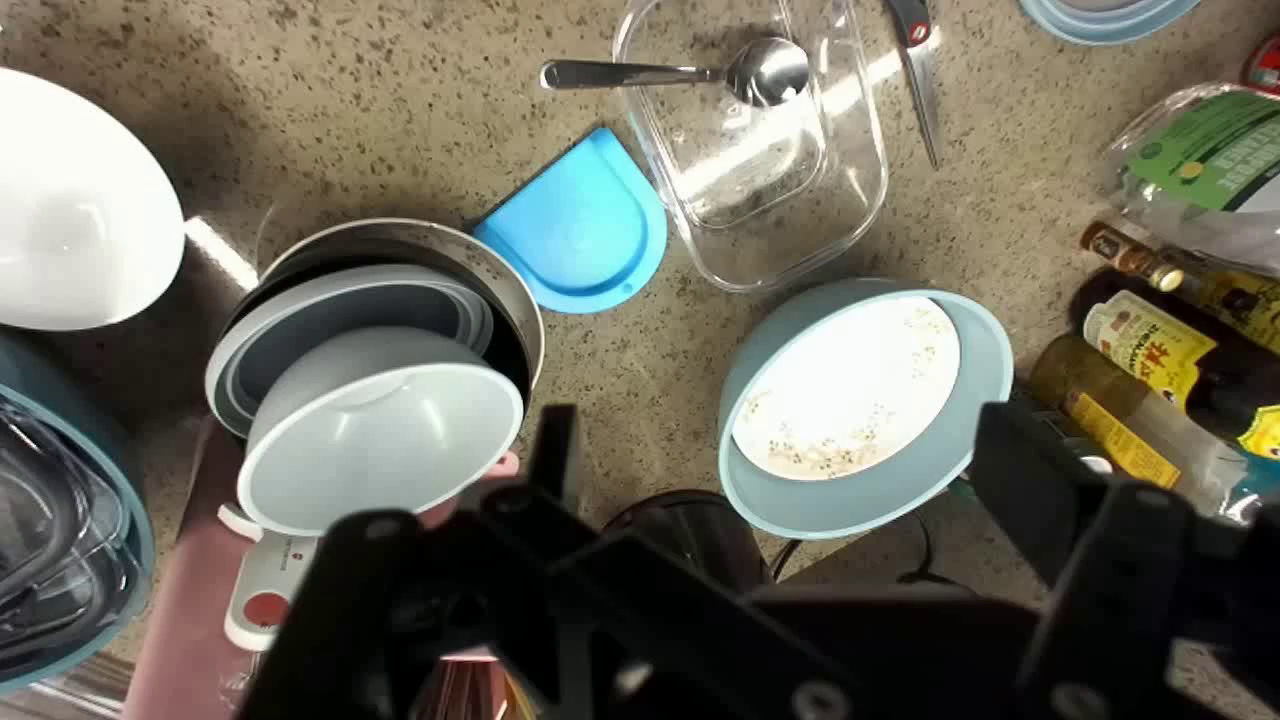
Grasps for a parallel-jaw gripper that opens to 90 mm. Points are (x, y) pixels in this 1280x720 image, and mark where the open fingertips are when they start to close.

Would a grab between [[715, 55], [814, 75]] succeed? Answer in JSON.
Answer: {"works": true}

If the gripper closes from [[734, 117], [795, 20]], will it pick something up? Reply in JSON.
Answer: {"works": true}

